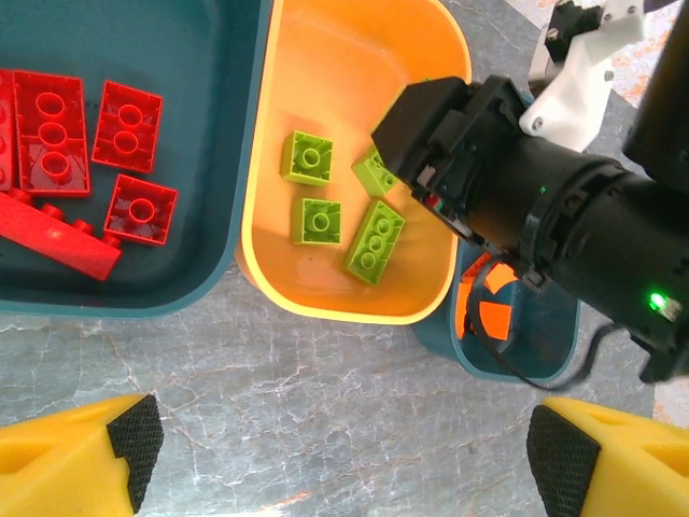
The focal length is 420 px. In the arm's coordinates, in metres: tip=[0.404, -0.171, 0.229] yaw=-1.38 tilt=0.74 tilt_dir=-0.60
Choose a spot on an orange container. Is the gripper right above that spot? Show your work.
Orange container: at (342, 58)
Where the gripper would land: (167, 327)
Error right in the image ≈ 0.131 m
Error up in the image ≈ 0.210 m
Image right, in the arm's axes = (cos(yaw), sin(yaw)) = (cos(-1.38), sin(-1.38)) = (0.190, -0.982)
Image up, in the arm's axes = (-sin(yaw), cos(yaw)) = (0.982, 0.190)
Move = error right × image right + error up × image up = 0.131 × (0.190, -0.982) + 0.210 × (0.982, 0.190) = (0.231, -0.089) m
New position = tip + move = (0.404, -0.171) + (0.231, -0.089) = (0.635, -0.260) m
Distance to move = √(0.231² + (-0.089)²) = 0.248 m
Lined up (within 0.02 m)? 0.248 ≥ 0.02, so no
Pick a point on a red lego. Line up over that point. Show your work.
Red lego: at (130, 113)
Where the gripper would land: (167, 327)
Error right in the image ≈ -0.026 m
Error up in the image ≈ 0.129 m
Image right, in the arm's axes = (cos(yaw), sin(yaw)) = (cos(-1.38), sin(-1.38)) = (0.190, -0.982)
Image up, in the arm's axes = (-sin(yaw), cos(yaw)) = (0.982, 0.190)
Move = error right × image right + error up × image up = -0.026 × (0.190, -0.982) + 0.129 × (0.982, 0.190) = (0.122, 0.050) m
New position = tip + move = (0.404, -0.171) + (0.122, 0.050) = (0.526, -0.121) m
Distance to move = √(0.122² + 0.050²) = 0.132 m
Already lined up (within 0.02 m)? 0.132 ≥ 0.02, so no
